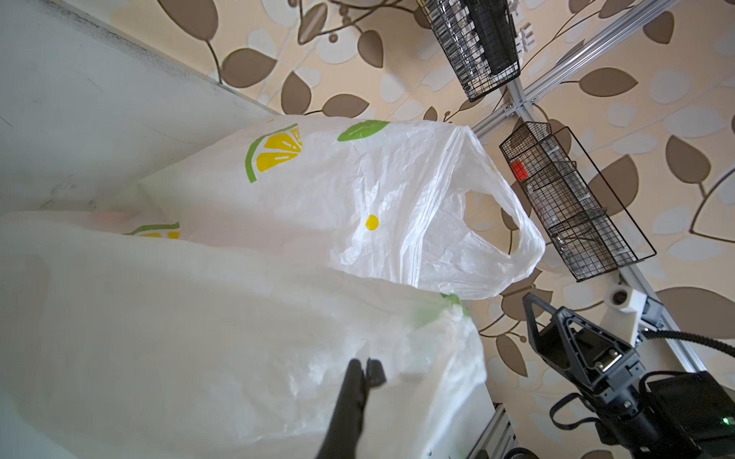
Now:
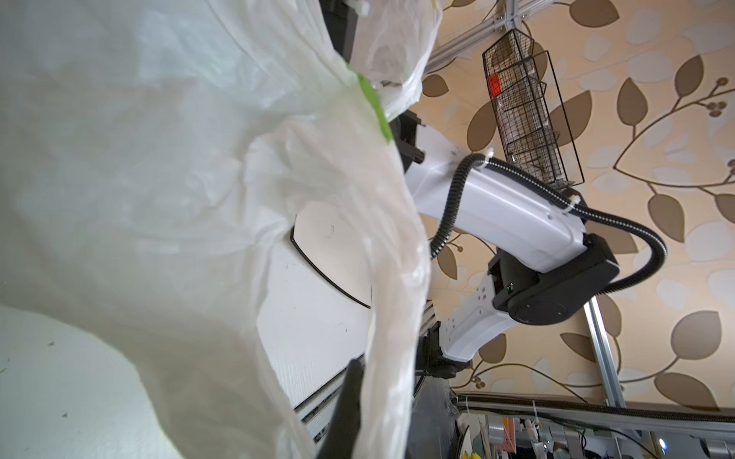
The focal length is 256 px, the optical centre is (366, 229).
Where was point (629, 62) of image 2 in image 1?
[665, 121]
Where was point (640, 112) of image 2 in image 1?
[701, 168]
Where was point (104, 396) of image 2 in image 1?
out of view
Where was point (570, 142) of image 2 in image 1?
[622, 210]
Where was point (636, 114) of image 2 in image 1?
[697, 171]
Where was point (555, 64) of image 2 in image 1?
[579, 136]
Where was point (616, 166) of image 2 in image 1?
[693, 230]
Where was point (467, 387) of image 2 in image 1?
out of view
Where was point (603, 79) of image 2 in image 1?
[640, 142]
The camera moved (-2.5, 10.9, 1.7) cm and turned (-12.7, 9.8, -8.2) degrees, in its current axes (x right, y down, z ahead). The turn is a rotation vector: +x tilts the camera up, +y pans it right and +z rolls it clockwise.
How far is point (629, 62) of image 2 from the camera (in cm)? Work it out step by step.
Same point in image 1: (665, 121)
Lens distortion: small, but non-square pixels can throw off triangulation
Estimated depth ≈ 63.3 cm
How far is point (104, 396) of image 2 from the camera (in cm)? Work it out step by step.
Same point in image 1: out of view, so can't triangulate
Estimated depth ≈ 18.4 cm
